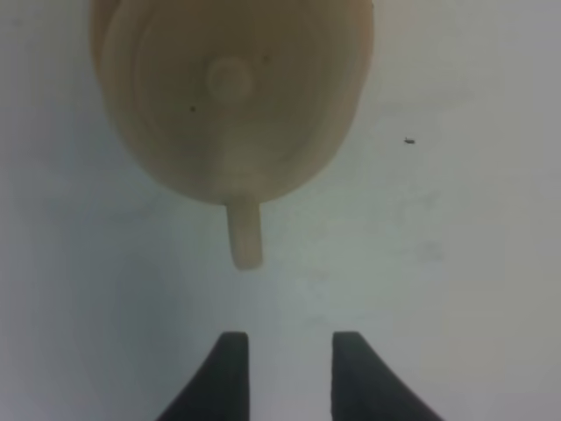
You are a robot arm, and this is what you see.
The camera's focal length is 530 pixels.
If you measured straight from the spot at pixel (x=277, y=307) to the spot at pixel (x=322, y=257) with a ruler, what would you get?
(A) 2.0 cm (B) 3.5 cm

(B) 3.5 cm

Judge whether the spot at pixel (x=169, y=196) lies more than 52 cm away from the camera.
(A) Yes (B) No

(B) No

For this image, determine the depth of the spot at pixel (x=264, y=321).
(A) 26.8 cm (B) 102.5 cm (C) 52.5 cm

(A) 26.8 cm

